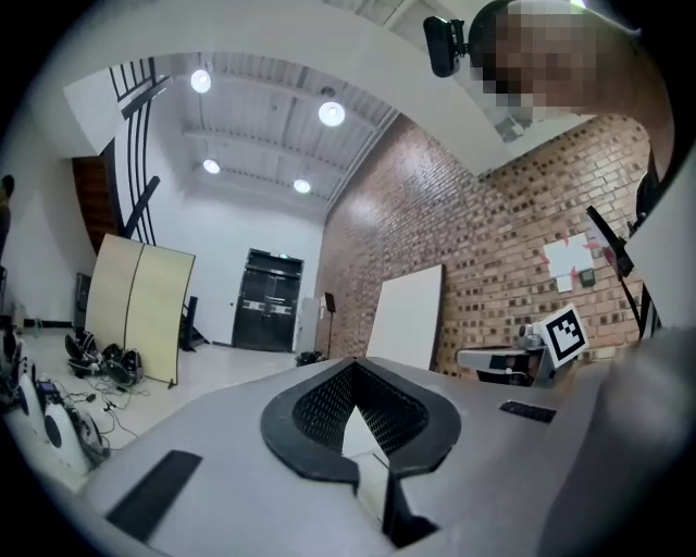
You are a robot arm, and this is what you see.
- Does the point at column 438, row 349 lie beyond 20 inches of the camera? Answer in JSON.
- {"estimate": true}
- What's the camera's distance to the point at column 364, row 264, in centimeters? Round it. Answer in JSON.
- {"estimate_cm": 284}
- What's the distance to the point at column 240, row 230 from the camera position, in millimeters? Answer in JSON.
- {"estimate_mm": 4935}
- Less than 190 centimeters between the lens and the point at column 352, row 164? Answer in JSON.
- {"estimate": false}
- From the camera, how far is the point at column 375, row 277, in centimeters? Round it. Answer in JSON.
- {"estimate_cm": 245}
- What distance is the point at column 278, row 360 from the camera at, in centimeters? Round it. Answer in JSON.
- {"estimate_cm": 392}
